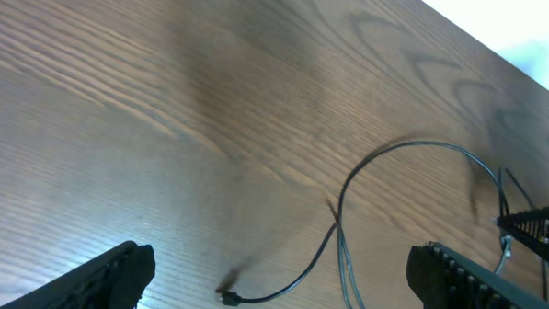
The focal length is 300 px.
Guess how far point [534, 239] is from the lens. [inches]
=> About 13.8 inches.
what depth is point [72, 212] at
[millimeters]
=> About 299 millimeters.
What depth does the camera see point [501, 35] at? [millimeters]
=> About 471 millimeters.
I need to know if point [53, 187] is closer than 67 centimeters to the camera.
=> Yes.
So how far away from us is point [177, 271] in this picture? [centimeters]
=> About 32.4 centimeters.
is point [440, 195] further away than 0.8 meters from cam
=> No.
